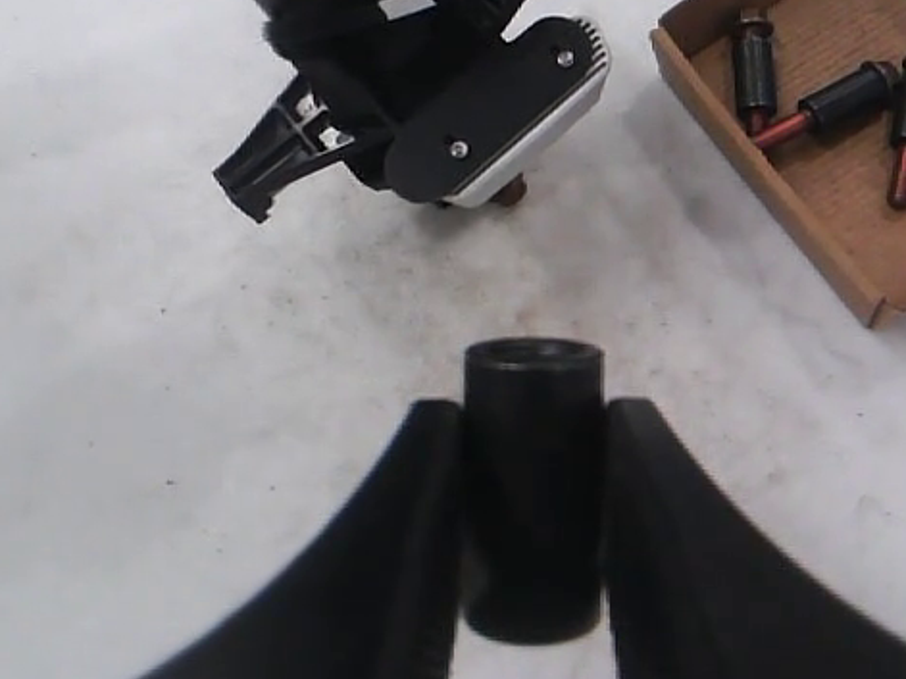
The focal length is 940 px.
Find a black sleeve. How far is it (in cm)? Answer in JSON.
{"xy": [535, 489], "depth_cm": 10.9}
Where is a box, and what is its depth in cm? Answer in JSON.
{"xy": [764, 181], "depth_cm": 38.3}
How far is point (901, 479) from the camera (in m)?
0.366
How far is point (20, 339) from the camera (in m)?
0.455
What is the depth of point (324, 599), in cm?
7.3
